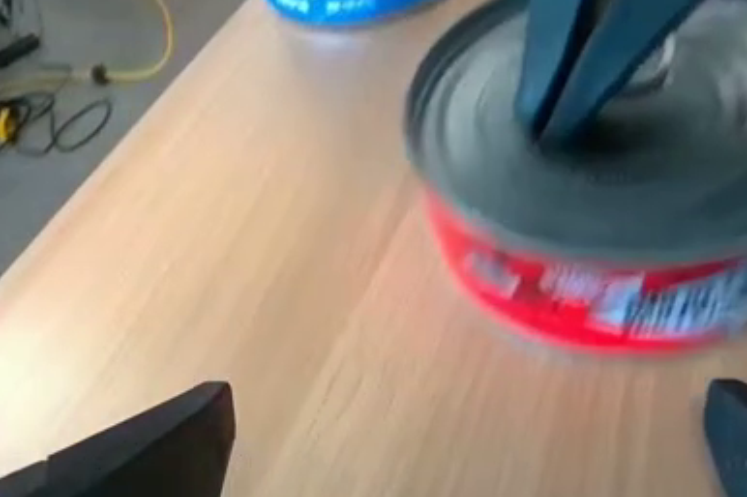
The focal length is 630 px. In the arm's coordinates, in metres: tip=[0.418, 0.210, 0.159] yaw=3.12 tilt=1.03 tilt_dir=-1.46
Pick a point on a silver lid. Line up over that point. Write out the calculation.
Silver lid: at (641, 157)
Going straight down, the gripper lands at: (485, 443)
Gap right in the picture ≈ 0.036 m
Gap up in the picture ≈ 0.040 m
Picture right, in the arm's axes = (cos(yaw), sin(yaw)) = (cos(3.12), sin(3.12)) = (-1.000, 0.022)
Picture up, in the arm's axes = (-sin(yaw), cos(yaw)) = (-0.022, -1.000)
Move = gap right × picture right + gap up × picture up = 0.036 × (-1.000, 0.022) + 0.040 × (-0.022, -1.000) = (-0.037, -0.039) m
Target = tip + move = (0.418, 0.210) + (-0.037, -0.039) = (0.381, 0.171) m
Length of the move = √((-0.037)² + (-0.039)²) = 0.054 m
Lined up already (within 0.02 m)? 0.054 ≥ 0.02, so no
